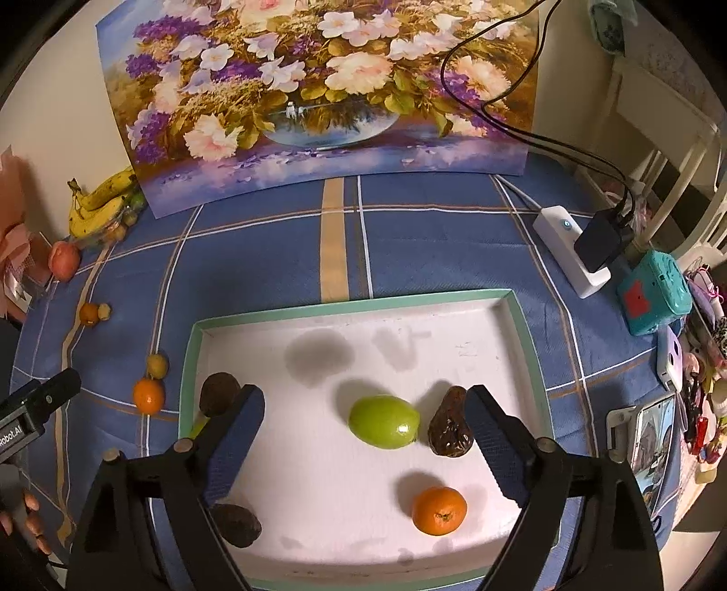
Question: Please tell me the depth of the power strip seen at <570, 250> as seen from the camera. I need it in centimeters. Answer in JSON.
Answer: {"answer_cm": 24.3}

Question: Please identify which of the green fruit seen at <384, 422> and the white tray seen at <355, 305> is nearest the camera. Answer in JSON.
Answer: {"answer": "green fruit"}

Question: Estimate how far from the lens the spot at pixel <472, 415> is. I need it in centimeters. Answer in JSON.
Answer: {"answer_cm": 9.8}

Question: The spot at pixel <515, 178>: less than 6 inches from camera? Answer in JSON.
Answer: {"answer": false}

